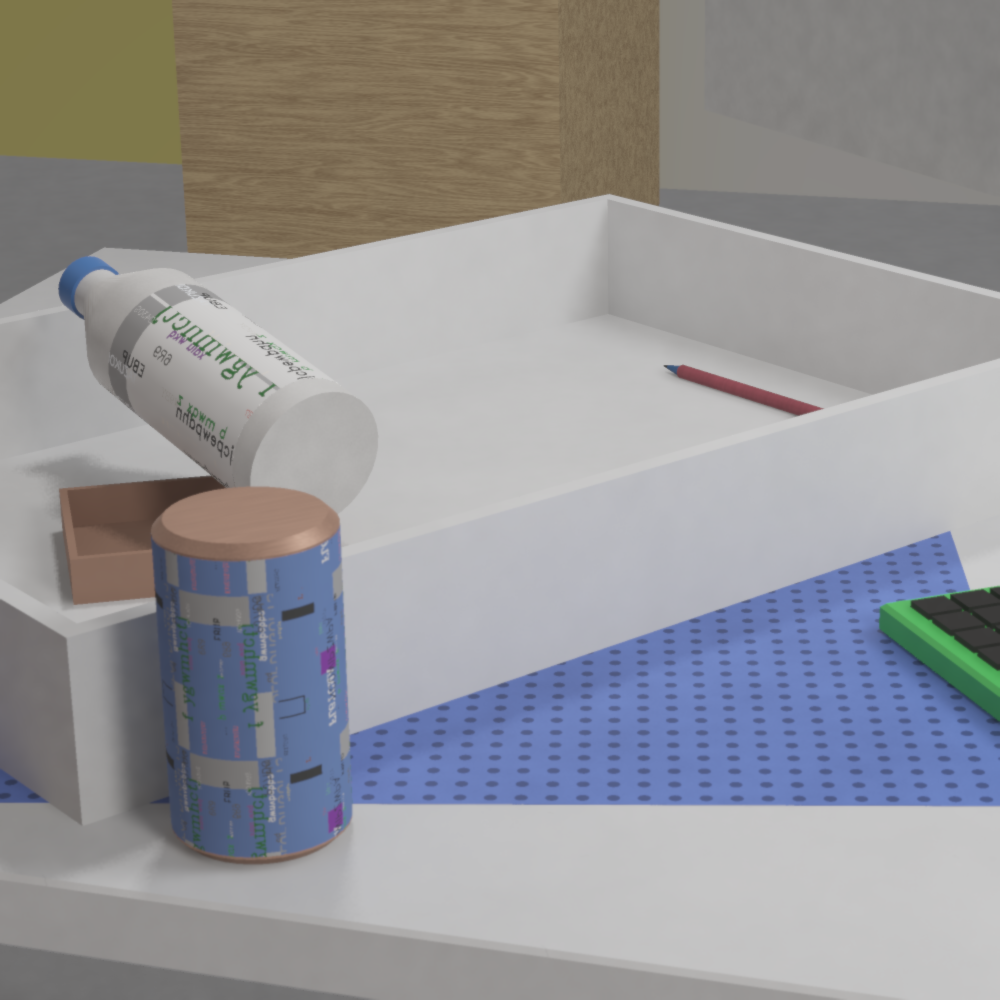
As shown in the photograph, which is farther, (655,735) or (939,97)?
(939,97)

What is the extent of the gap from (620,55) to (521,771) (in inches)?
99.73

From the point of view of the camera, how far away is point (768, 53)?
621.2 centimetres

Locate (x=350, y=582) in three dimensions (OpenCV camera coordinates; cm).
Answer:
(-5.8, 3.2, 98.5)

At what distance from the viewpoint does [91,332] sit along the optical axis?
1220 mm

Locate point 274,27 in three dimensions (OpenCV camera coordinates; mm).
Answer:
(-285, -598, 3222)

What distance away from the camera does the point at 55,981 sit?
2482 millimetres

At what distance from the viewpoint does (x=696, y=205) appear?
18.095 feet

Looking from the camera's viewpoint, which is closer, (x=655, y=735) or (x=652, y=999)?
(x=652, y=999)

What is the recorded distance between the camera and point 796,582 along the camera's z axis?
1148mm

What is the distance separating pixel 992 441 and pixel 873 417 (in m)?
0.087

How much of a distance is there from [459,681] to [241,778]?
0.165 meters

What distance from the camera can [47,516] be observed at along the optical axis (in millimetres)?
1242

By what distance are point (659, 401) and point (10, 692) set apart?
1.741ft

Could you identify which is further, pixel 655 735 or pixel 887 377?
pixel 887 377

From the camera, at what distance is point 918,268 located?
4976 millimetres

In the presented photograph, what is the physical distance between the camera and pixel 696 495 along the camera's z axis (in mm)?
1093
